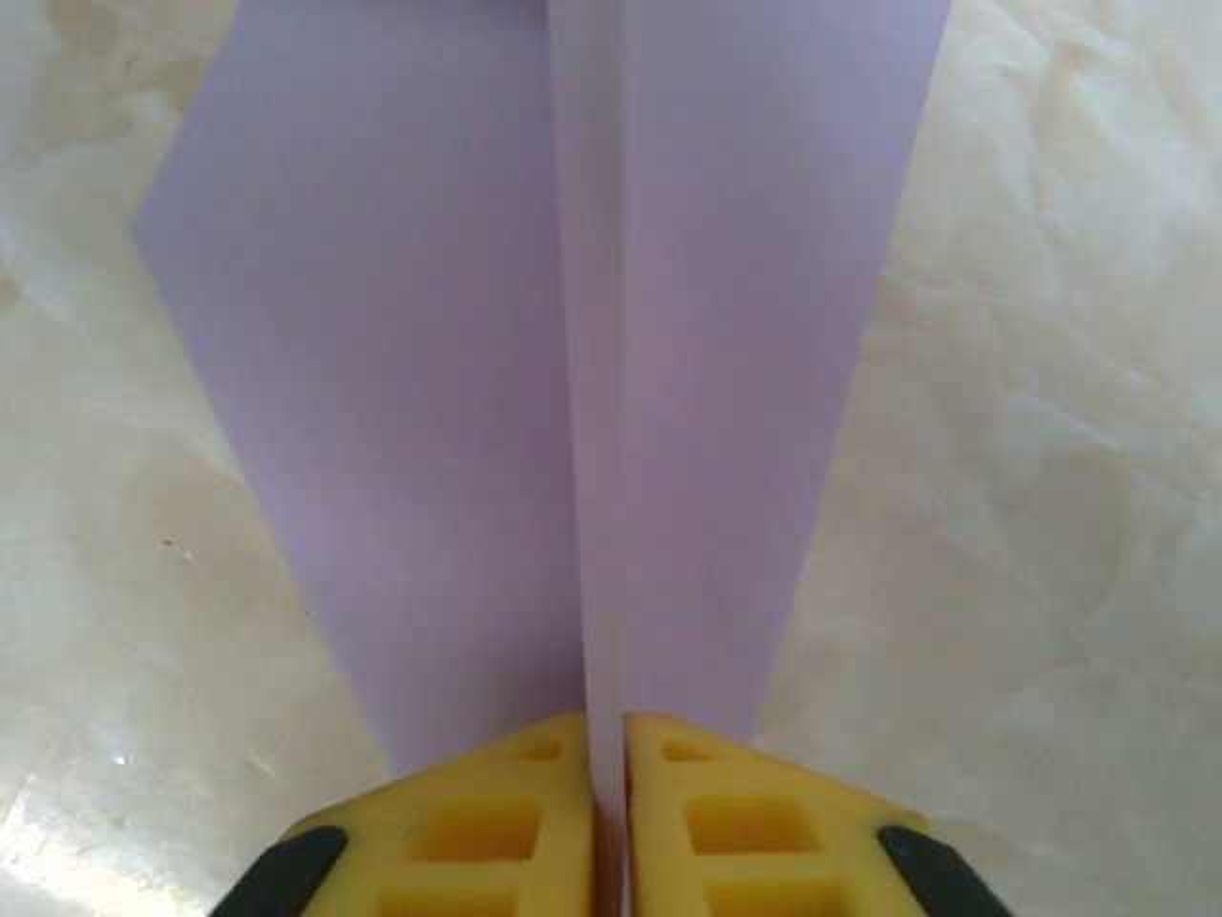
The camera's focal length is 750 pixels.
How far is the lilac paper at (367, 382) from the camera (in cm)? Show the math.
Actual span: about 4.6 cm
Opposite edges: (208, 391), (566, 371)
Apparent span = sqrt((566 - 208)^2 + (391 - 371)^2) = 359 px
Distance from the camera = focal length * actual span / apparent span = 750 * 4.6 / 359 = 9.6 cm
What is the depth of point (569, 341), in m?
0.103
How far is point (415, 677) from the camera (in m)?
0.095
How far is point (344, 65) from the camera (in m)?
0.102
